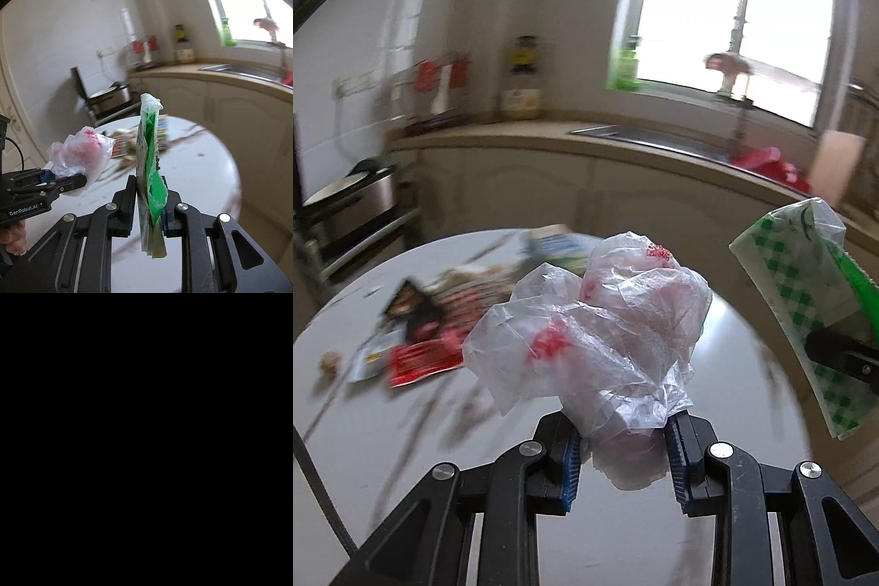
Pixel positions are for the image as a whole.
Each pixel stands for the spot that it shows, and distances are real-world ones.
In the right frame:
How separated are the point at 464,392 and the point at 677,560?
0.835ft

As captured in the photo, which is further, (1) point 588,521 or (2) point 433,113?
(2) point 433,113

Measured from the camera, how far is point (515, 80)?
3.916 ft

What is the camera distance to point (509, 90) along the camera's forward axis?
3.904 feet

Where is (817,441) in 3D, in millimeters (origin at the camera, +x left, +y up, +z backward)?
(-716, -463, -709)

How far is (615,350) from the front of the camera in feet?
0.311

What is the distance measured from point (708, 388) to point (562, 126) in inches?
43.31

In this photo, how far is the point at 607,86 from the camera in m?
1.183

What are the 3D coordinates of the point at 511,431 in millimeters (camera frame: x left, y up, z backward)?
(71, -126, -266)

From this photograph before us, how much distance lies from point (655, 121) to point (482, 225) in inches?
33.03

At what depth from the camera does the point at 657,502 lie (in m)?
0.218

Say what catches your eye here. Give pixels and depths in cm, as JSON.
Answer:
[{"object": "tabletop", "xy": [633, 535], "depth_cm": 19.6}]

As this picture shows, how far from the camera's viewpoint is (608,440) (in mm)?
88

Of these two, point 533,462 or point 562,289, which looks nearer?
point 533,462

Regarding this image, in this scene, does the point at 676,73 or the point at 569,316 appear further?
the point at 676,73

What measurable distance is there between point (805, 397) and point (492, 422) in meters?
1.114

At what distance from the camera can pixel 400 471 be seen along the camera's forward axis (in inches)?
8.56

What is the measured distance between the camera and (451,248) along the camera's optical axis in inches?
20.13
